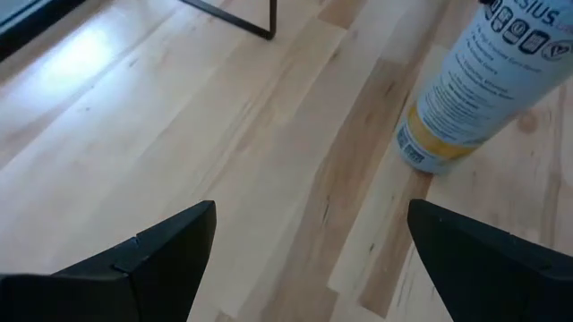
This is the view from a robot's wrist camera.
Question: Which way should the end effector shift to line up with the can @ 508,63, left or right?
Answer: Right.

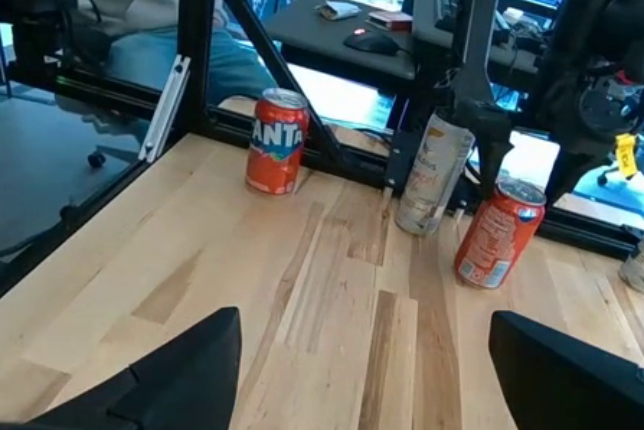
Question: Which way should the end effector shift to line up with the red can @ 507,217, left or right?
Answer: Right.

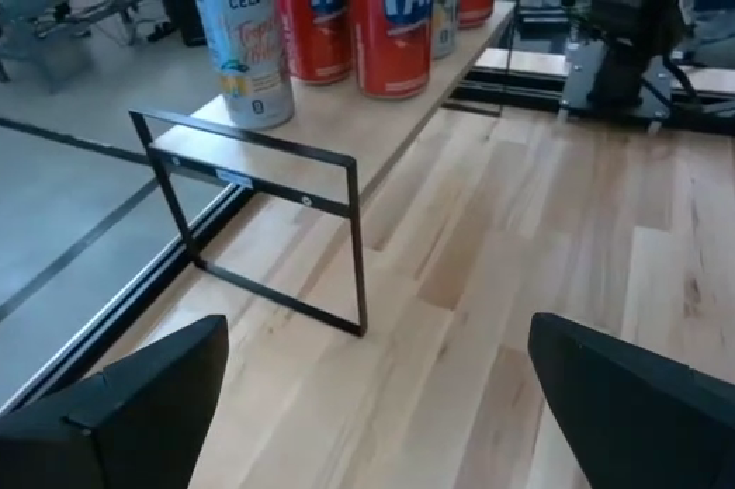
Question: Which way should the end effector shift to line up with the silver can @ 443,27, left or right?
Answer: Right.

